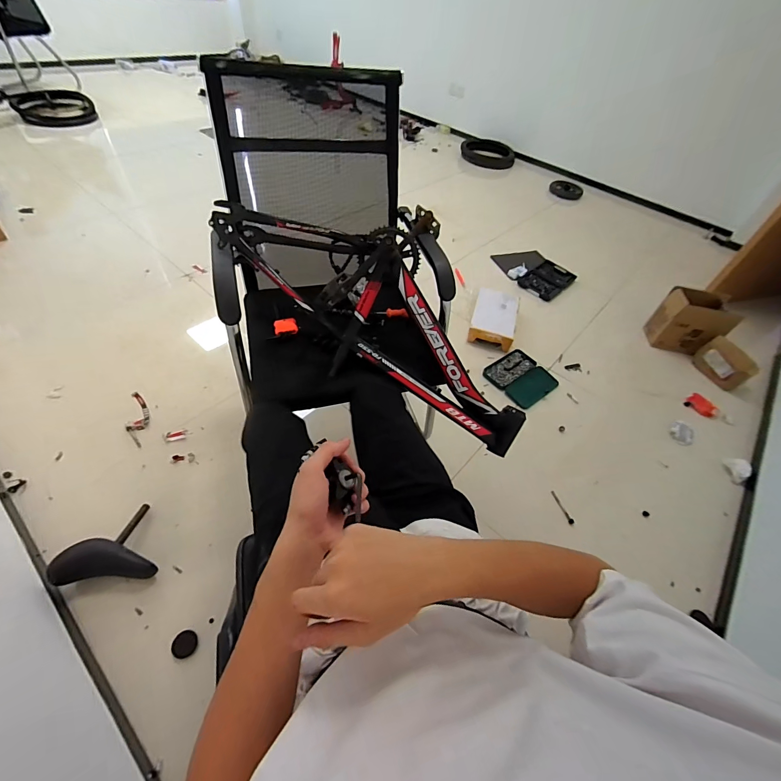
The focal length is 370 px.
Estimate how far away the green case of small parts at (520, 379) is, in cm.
160.5
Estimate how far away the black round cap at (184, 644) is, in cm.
89.4
